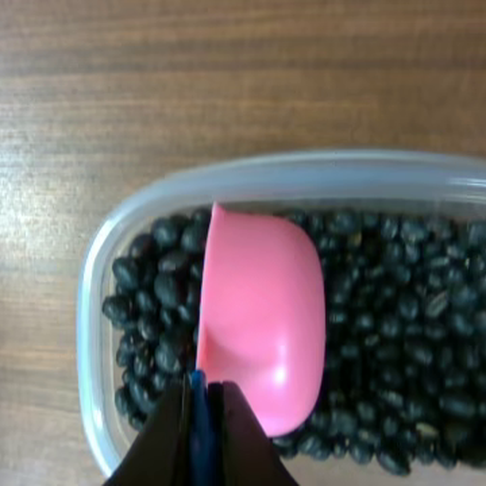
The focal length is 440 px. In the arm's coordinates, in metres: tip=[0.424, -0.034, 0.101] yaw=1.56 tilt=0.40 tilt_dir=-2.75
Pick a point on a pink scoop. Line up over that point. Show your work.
Pink scoop: pixel (259, 348)
Spot straight below the gripper: (218, 364)
Offset right in the picture ≈ 0.011 m
Offset up in the picture ≈ 0.004 m
Picture right, in the arm's axes = (cos(yaw), sin(yaw)) = (cos(1.56), sin(1.56)) = (0.011, 1.000)
Picture up, in the arm's axes = (-sin(yaw), cos(yaw)) = (-1.000, 0.011)
Move = offset right × picture right + offset up × picture up = 0.011 × (0.011, 1.000) + 0.004 × (-1.000, 0.011) = (-0.004, 0.011) m
Goal = tip + move = (0.424, -0.034) + (-0.004, 0.011) = (0.420, -0.023) m
Length of the move = √((-0.004)² + 0.011²) = 0.012 m
Already lined up (within 0.02 m)? 0.012 < 0.02, so yes
